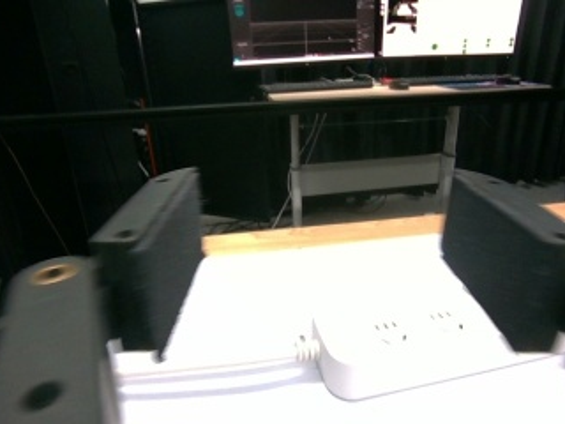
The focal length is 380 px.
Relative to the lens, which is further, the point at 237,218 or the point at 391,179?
the point at 237,218

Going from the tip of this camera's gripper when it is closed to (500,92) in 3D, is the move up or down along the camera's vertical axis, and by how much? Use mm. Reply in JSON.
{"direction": "up", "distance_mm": 378}

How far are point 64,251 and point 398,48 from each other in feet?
5.01

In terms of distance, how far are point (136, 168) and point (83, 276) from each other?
1.47m

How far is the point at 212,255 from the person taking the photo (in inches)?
18.51

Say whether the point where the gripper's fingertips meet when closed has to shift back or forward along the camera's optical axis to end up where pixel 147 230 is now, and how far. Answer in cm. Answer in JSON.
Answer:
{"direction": "back", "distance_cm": 3.4}

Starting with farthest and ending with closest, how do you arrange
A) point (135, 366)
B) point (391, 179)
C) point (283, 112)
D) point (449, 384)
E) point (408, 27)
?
point (391, 179)
point (408, 27)
point (283, 112)
point (135, 366)
point (449, 384)

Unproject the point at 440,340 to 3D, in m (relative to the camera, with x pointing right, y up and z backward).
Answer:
(0.102, -0.082, -0.243)

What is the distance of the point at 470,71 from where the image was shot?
1.99 metres

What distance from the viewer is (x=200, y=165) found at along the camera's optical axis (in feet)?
6.58

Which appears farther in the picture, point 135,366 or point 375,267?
point 375,267

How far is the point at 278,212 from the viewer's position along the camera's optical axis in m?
2.11

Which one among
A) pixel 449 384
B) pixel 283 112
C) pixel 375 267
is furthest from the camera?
pixel 283 112

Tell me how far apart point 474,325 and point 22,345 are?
0.26 metres

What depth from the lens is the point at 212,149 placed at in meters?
1.98

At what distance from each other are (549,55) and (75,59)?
2335 millimetres

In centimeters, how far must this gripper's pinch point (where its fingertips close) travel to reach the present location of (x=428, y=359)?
17.2

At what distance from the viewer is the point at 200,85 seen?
1.92m

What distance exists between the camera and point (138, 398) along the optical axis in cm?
25.0

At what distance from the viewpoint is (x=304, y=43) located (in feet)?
5.17

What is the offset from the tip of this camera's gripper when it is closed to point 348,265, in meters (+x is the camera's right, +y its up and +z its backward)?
(0.055, -0.050, -0.284)

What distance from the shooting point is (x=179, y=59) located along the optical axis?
1.88 metres

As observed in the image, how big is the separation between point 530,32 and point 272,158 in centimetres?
156.6

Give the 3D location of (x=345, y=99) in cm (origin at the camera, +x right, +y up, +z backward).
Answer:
(18.2, 32.5, -110.3)

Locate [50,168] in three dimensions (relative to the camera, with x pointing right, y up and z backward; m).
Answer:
(-0.735, 0.137, -1.225)

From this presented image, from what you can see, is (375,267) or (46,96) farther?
(46,96)

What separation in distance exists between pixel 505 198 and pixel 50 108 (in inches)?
51.42
